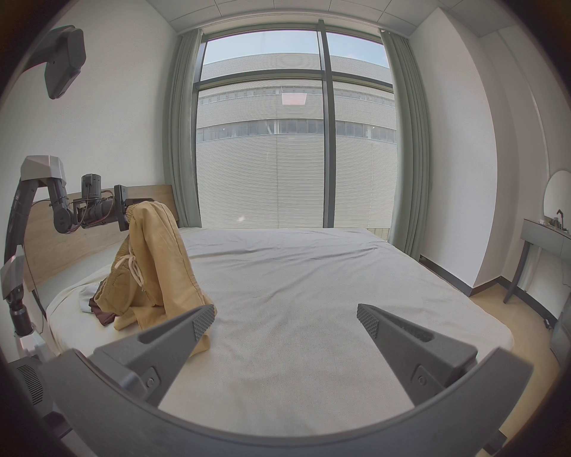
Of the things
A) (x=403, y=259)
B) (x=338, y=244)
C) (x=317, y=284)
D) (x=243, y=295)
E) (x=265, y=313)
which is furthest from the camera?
(x=338, y=244)

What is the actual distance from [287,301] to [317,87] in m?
1.949

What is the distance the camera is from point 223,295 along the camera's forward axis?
0.541 meters

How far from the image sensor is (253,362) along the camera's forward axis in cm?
29.6

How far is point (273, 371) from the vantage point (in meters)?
0.273

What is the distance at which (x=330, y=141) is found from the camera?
4.238 feet

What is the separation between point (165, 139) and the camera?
1212mm

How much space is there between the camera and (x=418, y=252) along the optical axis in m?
1.362

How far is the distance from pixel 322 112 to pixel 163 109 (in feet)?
5.602

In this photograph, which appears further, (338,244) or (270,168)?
(270,168)

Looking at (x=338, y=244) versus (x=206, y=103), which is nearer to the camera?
(x=338, y=244)

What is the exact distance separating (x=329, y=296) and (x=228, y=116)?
1814mm

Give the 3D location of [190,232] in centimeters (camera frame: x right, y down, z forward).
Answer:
(-88.4, 3.7, 131.2)

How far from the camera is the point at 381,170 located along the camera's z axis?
4.463 ft

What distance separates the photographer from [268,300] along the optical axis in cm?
52.3

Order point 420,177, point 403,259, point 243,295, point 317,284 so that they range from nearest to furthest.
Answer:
point 243,295 < point 317,284 < point 403,259 < point 420,177

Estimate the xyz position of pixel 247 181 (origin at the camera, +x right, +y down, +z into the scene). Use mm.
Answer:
(-379, -481, 1515)

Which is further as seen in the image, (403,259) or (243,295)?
(403,259)

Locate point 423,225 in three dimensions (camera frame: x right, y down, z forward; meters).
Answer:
(1.478, -0.035, 1.295)

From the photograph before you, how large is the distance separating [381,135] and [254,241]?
1.625 m

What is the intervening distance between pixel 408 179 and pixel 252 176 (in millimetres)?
1566

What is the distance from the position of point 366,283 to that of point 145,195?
1691 millimetres

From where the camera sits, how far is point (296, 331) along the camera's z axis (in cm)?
38.6
